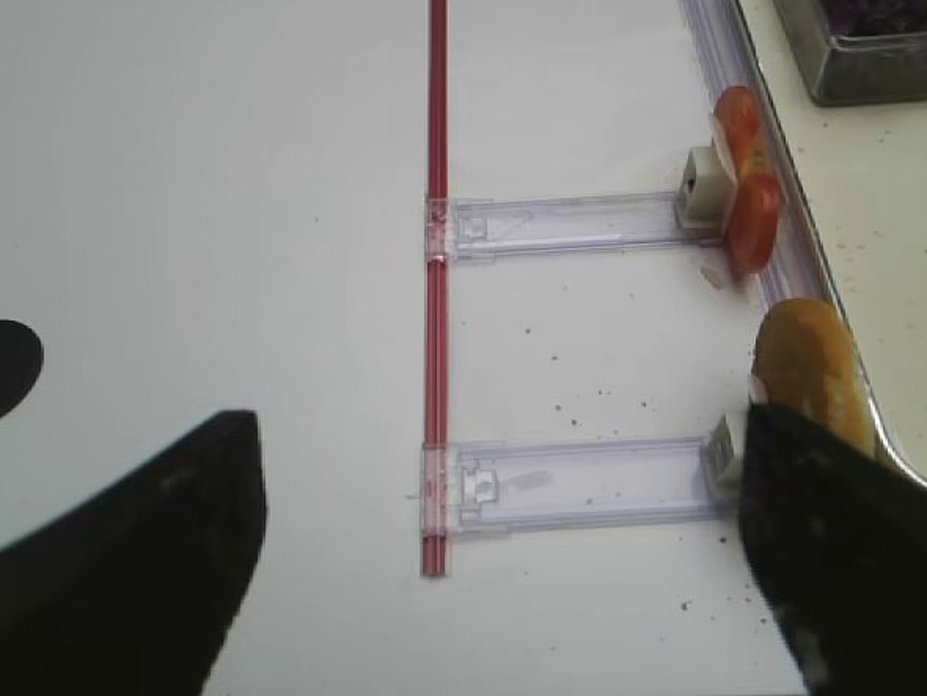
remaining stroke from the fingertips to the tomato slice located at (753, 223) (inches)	8.9
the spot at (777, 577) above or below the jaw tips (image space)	below
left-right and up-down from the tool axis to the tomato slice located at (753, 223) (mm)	114 to the right and 30 down
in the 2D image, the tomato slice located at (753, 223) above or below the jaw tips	above
